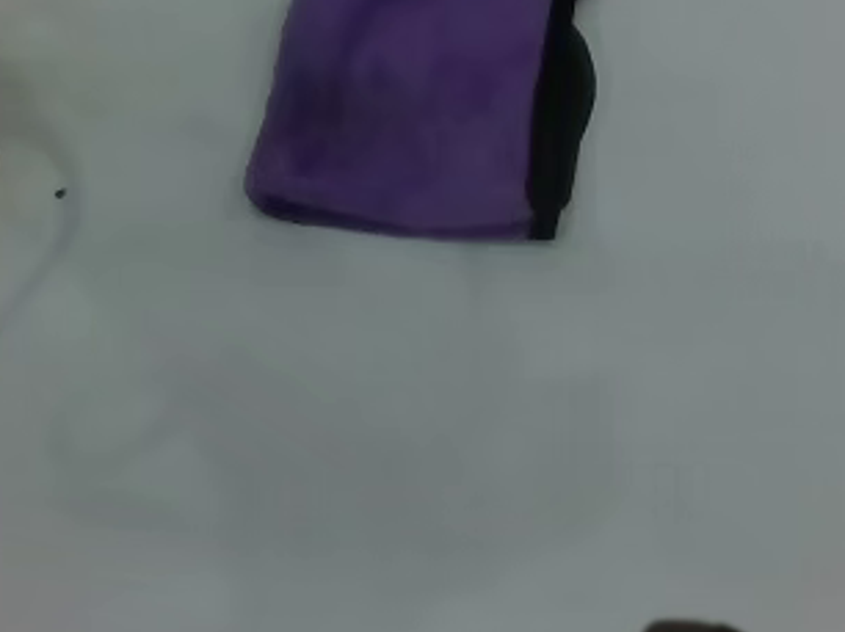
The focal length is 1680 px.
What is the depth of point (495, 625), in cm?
49.5
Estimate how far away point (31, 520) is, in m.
0.526
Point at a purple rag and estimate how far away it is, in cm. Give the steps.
Location: (432, 92)
Edge pixels: (282, 38), (591, 97)
Size in pixels = √((591 - 282)² + (97 - 38)²) = 315 px
True size ≈ 11.4 cm
Distance = focal length · true size / size in pixels = 1680 · 11.4 / 315 = 60.8 cm
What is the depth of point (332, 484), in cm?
52.4
